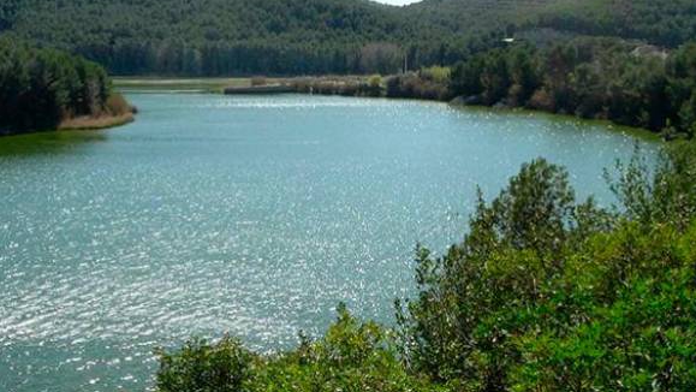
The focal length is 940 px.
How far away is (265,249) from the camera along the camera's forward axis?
46.7 m

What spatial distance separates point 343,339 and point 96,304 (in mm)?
23690

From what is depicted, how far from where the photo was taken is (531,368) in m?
10.1

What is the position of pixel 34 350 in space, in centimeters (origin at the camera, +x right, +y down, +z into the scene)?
(-1053, 518, 3198)

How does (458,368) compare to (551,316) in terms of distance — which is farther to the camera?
(458,368)

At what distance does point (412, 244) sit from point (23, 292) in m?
18.4

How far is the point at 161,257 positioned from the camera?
44782 millimetres

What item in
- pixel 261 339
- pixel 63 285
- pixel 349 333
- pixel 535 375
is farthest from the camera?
pixel 63 285

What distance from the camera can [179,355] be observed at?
60.1 ft

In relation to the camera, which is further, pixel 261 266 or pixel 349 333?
pixel 261 266

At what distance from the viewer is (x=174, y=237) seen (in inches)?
1946

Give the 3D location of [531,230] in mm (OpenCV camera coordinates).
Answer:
(4239, 791, 21447)

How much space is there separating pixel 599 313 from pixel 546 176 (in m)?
12.5

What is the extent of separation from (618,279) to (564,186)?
29.5 ft

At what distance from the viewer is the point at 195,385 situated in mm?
17914

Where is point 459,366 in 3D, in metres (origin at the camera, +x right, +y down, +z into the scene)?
(2.00, 3.04, 16.74)

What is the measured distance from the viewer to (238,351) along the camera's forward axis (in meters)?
18.5

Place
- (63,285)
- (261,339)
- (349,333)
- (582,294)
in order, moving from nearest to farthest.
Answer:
(582,294) < (349,333) < (261,339) < (63,285)

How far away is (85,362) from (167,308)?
6.06 m

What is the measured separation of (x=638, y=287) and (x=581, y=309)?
2394 mm

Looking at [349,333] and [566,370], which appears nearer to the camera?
[566,370]

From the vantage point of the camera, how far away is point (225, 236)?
4977cm

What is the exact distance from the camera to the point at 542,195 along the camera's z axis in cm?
2319
